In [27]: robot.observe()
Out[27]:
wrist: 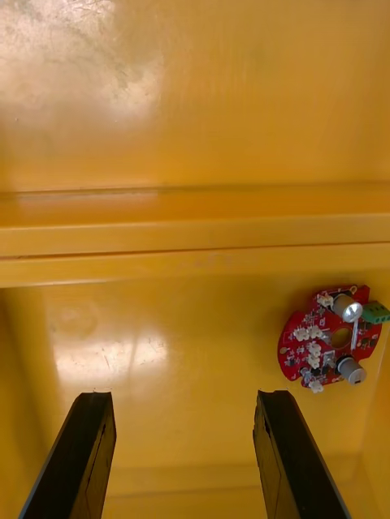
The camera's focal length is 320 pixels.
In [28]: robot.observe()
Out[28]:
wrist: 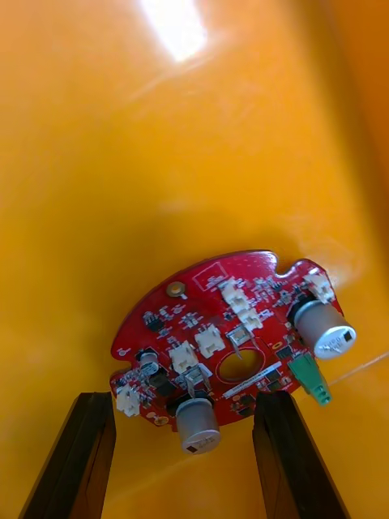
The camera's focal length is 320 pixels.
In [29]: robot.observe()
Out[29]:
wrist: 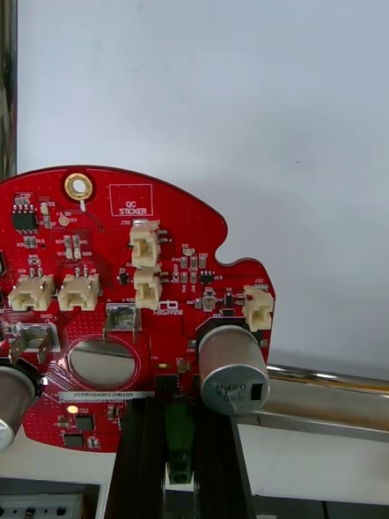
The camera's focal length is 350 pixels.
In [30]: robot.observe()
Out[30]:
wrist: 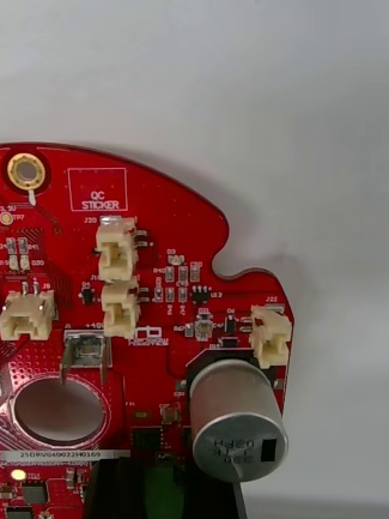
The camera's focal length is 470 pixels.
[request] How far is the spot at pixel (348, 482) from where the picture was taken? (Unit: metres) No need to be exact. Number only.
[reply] 0.13
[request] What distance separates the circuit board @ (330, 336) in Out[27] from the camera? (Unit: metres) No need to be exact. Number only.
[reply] 0.25
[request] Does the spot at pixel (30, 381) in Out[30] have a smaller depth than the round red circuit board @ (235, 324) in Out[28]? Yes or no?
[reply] yes
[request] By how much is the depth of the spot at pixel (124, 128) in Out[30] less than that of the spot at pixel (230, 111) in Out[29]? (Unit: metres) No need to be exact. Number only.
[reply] 0.06
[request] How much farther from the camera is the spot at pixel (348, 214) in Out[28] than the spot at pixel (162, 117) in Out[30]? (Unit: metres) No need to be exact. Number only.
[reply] 0.03
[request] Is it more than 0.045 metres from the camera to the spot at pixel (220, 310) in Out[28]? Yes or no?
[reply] yes
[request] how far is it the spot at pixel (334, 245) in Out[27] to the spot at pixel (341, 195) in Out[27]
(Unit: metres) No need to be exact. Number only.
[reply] 0.04
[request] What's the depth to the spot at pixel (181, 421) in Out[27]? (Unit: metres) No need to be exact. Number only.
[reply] 0.28
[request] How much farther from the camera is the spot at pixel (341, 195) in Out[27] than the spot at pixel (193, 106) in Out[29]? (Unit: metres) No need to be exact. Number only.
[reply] 0.05
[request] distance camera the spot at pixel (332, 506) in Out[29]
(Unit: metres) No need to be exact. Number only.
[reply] 0.32
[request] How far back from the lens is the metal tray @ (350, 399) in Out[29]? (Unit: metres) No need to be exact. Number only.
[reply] 0.22
